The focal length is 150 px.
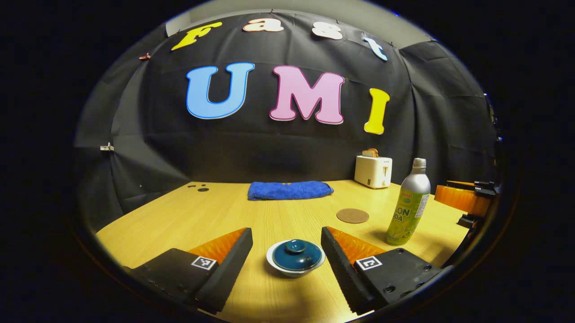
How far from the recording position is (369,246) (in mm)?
85

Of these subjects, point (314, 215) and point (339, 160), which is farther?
point (339, 160)

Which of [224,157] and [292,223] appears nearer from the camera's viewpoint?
[292,223]

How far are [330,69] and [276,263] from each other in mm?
881

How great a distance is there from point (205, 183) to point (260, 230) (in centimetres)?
52.8

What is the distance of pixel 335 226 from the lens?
32.1 cm

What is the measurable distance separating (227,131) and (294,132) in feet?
1.033

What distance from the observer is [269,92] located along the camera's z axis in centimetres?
58.1

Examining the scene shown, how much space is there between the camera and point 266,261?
0.192m

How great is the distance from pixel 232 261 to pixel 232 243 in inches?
1.11

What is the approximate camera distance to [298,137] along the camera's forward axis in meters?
0.670

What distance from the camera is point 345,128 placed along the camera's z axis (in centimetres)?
69.3

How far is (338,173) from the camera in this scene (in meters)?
0.771

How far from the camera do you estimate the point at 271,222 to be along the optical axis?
34.9 centimetres

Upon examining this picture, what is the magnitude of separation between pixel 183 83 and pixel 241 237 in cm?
79.3

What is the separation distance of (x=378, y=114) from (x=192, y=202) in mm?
1043

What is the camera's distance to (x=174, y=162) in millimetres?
579

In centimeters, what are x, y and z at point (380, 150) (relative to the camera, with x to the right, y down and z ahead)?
(57.7, -8.8, 74.5)

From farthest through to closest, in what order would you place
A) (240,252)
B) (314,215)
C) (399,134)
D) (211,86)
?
(399,134) > (211,86) > (314,215) > (240,252)

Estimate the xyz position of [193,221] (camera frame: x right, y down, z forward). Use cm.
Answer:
(-25.4, 17.8, 29.5)

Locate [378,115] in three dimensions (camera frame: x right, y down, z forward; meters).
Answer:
(0.541, -0.322, 0.673)

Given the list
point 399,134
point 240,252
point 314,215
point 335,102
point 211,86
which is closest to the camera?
point 240,252

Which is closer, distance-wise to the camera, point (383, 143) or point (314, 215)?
point (314, 215)
